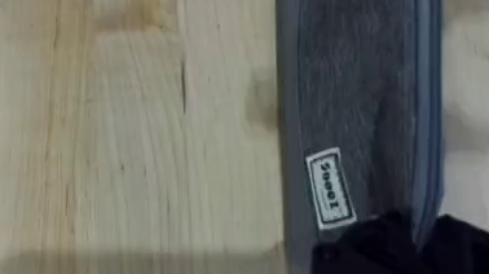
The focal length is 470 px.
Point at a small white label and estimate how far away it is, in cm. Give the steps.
Location: (330, 188)
Endpoints: (319, 152), (338, 226)
Apparent size = √((338 - 319)² + (226 - 152)²) = 76 px
Physical size ≈ 3.8 cm
Depth = focal length · physical size / apparent size = 470 · 3.8 / 76 = 23.5 cm
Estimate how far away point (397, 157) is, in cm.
20.7
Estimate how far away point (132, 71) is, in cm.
25.9
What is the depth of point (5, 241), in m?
0.224
